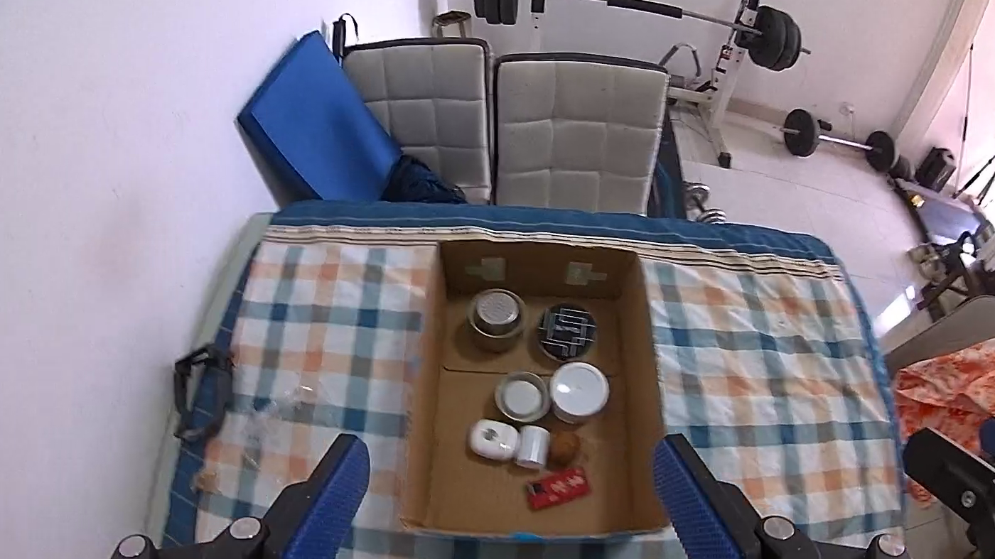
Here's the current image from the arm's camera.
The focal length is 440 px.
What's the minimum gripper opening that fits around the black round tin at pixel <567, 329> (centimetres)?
7.4 centimeters

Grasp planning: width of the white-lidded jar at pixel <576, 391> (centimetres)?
7.3 centimeters

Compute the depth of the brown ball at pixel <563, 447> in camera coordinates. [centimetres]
48.8 centimeters

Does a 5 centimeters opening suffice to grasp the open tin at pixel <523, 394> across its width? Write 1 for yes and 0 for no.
0

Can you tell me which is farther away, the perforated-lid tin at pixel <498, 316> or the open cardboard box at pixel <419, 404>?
The perforated-lid tin

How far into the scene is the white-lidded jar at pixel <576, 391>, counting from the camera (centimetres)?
51.6 centimeters

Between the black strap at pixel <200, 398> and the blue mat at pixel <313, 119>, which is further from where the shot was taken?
The blue mat

